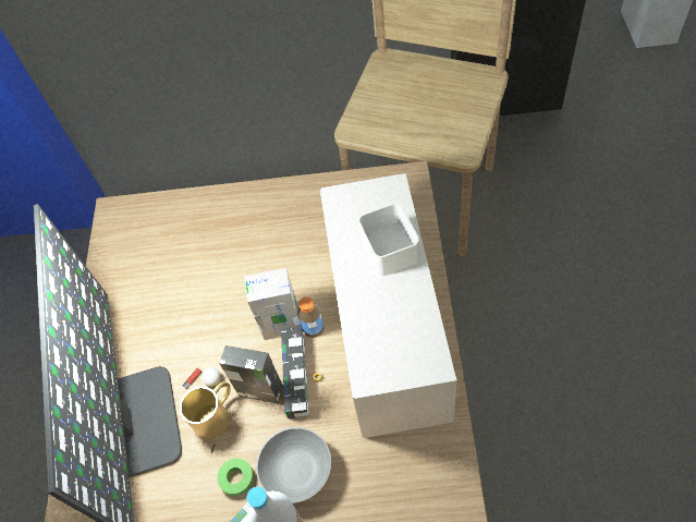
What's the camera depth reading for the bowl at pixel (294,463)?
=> From where the picture was taken, the bowl at pixel (294,463) is about 139 cm away.
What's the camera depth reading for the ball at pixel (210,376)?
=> From where the picture was taken, the ball at pixel (210,376) is about 147 cm away.
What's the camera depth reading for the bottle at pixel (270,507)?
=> From where the picture was taken, the bottle at pixel (270,507) is about 110 cm away.
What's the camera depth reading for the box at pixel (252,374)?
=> From where the picture was taken, the box at pixel (252,374) is about 135 cm away.
